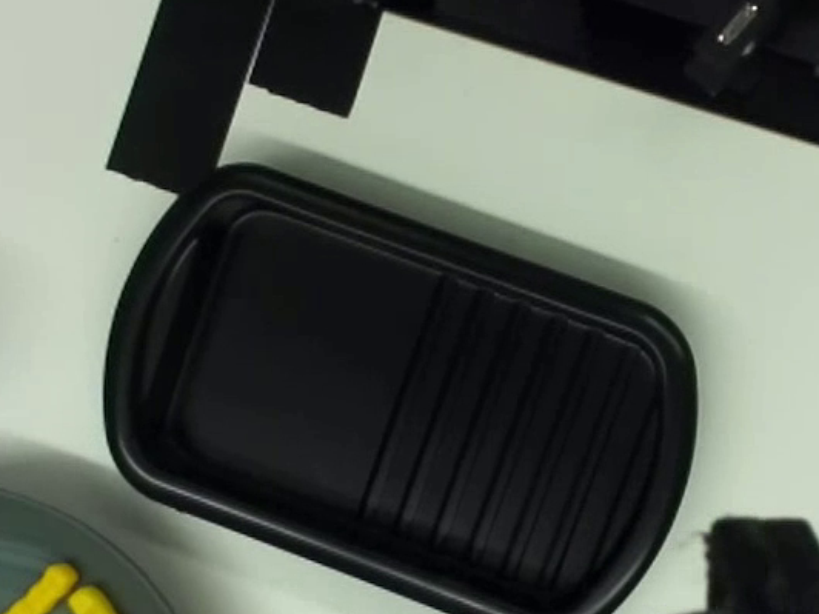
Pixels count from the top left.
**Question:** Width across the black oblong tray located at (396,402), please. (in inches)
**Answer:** The span of the black oblong tray located at (396,402) from edge to edge is 6.0 in.

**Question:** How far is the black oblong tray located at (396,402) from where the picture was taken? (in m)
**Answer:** The camera sees the black oblong tray located at (396,402) at a depth of 0.514 m.

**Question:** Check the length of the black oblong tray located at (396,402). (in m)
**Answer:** At its longest, the black oblong tray located at (396,402) measures roughly 0.261 m.

